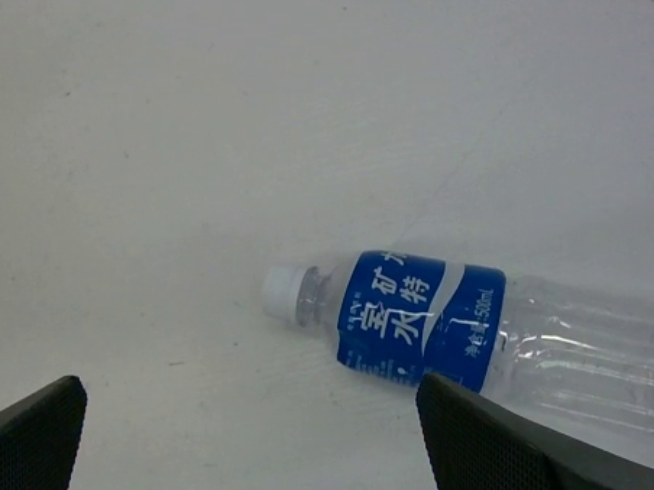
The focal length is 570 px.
How much farther forward along the tool axis is the bottle than the fingertips? Use centimeters. Digits only. 8.9
How far forward, along the gripper's axis, is the blue label from the tips of the jaws? Use centimeters. Digits only. 7.8
